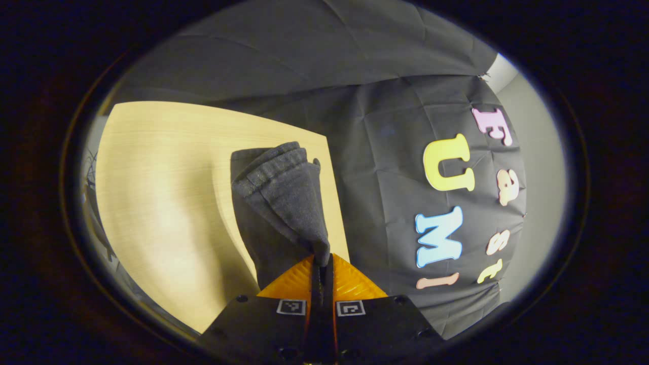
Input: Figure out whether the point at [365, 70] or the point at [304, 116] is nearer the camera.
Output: The point at [365, 70].
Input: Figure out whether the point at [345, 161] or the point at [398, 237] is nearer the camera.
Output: The point at [398, 237].
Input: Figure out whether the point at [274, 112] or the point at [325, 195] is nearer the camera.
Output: The point at [325, 195].
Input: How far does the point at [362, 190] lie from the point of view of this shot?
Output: 94.5 cm.
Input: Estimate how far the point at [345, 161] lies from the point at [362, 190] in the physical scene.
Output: 23.5 cm.
